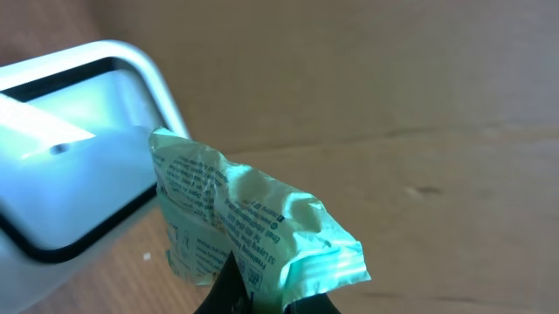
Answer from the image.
Pixel (x=510, y=73) and pixel (x=425, y=174): distance, in millimetres? 77 mm.
Report the depth value at pixel (x=411, y=71). Report lengths in millimetres. 179 mm.
Distance from camera to pixel (x=527, y=235): does it exceed 320 mm? (Y/N) N.
Find out if pixel (x=510, y=73) is farther than 300 mm from the camera
(Y/N) N.
Say the depth of pixel (x=425, y=174). Report lengths in millimetres. 198 mm.
What's the range from the camera to pixel (x=174, y=52), in millimetres? 230 mm.
